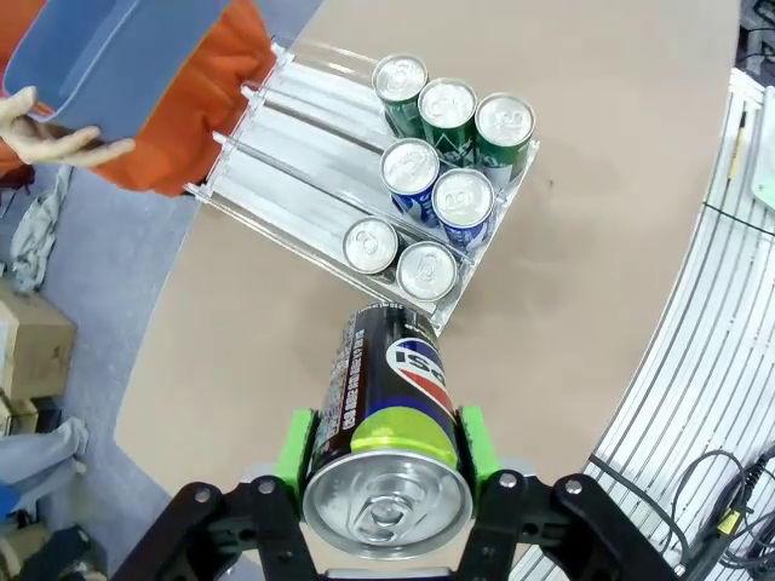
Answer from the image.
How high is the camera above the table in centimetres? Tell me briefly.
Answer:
The camera is 49.2 cm above the table.
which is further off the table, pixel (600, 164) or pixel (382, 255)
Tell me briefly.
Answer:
Of pixel (600, 164) and pixel (382, 255), pixel (382, 255) is higher.
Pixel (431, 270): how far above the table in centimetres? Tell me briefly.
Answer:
Pixel (431, 270) is 12.6 cm above the table.
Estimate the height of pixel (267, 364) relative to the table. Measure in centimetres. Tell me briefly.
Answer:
Measured up from the table, pixel (267, 364) is at 0.0 cm.
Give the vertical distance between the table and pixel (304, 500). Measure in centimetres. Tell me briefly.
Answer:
Pixel (304, 500) is 38.9 cm above the table.
